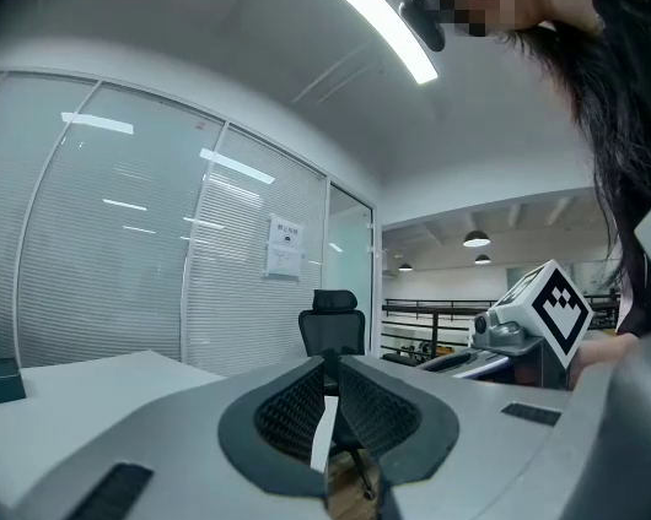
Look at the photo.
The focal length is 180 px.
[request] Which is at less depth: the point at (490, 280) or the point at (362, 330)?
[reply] The point at (362, 330)
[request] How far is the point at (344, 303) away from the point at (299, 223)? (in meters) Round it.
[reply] 0.8 m
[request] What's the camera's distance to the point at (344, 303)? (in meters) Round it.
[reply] 1.3 m
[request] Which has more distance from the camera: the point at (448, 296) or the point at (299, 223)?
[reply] The point at (448, 296)
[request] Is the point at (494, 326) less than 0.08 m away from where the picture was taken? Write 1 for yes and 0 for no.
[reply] 0
